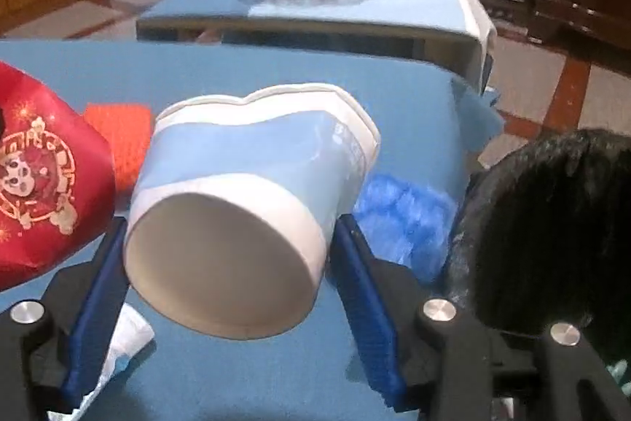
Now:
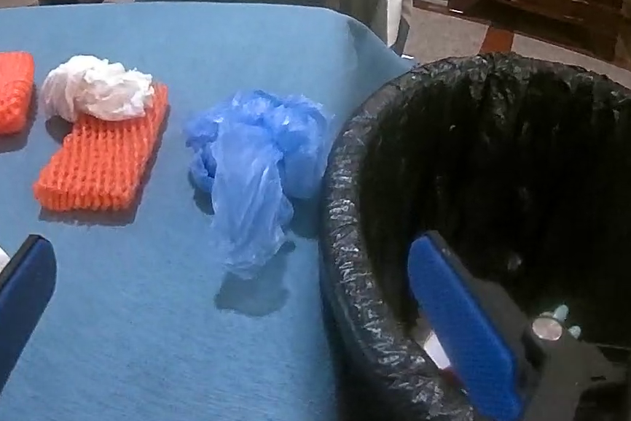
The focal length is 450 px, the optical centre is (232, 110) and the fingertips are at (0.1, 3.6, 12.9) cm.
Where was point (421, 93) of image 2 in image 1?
[526, 173]
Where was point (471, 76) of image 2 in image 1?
[569, 155]
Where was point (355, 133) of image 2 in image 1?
[472, 220]
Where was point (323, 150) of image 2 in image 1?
[445, 239]
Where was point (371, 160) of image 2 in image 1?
[485, 244]
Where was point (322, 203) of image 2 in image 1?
[443, 289]
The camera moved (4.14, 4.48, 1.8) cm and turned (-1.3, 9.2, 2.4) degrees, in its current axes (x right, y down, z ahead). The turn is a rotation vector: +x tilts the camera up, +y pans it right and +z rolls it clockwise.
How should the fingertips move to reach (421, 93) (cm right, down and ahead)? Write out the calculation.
Match in image 1: (526, 173)
Lens distortion: too large to triangulate
Depth by eye: about 30.0 cm
Right of the camera: about 13.5 cm
Down from the camera: about -1.2 cm
Offset = (right, down, depth) - fingertips = (13.5, -1.2, 30.0) - (0.1, 3.6, 12.9) = (13.4, -4.8, 17.1) cm
Between the fingers? no
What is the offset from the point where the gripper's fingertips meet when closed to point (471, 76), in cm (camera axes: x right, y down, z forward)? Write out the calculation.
Match in image 1: (569, 155)
Lens distortion: too large to triangulate
Depth by eye: about 31.5 cm
Right of the camera: about 18.6 cm
Down from the camera: about -2.6 cm
Offset = (right, down, depth) - fingertips = (18.6, -2.6, 31.5) - (0.1, 3.6, 12.9) = (18.5, -6.2, 18.6) cm
Between the fingers? no
